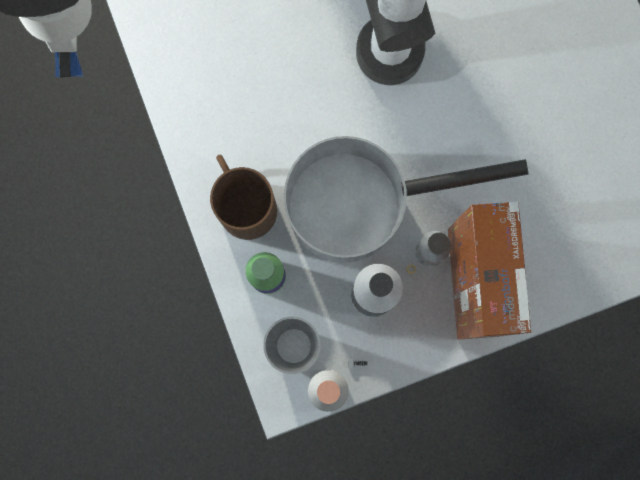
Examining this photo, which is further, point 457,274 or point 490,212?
point 457,274

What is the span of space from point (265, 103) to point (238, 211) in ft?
0.555

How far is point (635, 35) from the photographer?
4.617 ft

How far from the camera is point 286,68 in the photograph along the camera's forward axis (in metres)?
1.403

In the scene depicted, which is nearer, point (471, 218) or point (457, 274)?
point (471, 218)

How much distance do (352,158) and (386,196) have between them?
0.249ft

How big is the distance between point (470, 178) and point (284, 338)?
1.153 ft

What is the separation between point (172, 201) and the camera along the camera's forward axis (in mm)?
2257

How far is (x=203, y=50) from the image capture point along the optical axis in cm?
140.7

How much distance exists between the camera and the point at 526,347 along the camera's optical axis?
220.9 cm

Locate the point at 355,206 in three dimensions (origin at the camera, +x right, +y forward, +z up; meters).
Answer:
(0.052, 1.372, 0.049)

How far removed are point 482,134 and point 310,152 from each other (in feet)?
0.889

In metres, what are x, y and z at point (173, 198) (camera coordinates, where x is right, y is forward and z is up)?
(-0.356, 2.258, 0.101)

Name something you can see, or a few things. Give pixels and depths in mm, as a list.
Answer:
- mug (243, 201): 1373 mm
- pot (361, 195): 1374 mm

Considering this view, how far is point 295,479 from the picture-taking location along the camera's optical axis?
2.173 meters

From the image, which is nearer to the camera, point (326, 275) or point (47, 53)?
point (326, 275)

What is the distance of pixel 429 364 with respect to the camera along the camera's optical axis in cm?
134.6

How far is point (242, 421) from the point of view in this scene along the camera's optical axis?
7.184ft
